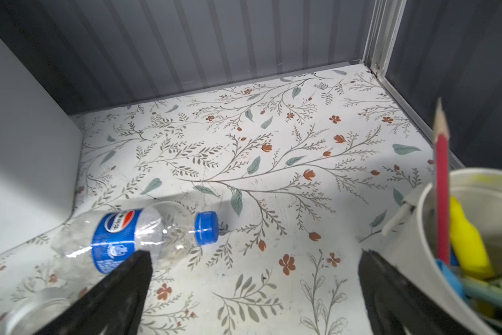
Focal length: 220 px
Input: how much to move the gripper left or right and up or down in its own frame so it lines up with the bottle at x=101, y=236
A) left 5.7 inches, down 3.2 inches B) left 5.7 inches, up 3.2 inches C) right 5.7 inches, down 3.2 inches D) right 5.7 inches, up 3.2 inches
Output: A) left 5.7 inches, down 3.2 inches
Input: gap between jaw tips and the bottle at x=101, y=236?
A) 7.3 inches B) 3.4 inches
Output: A) 7.3 inches
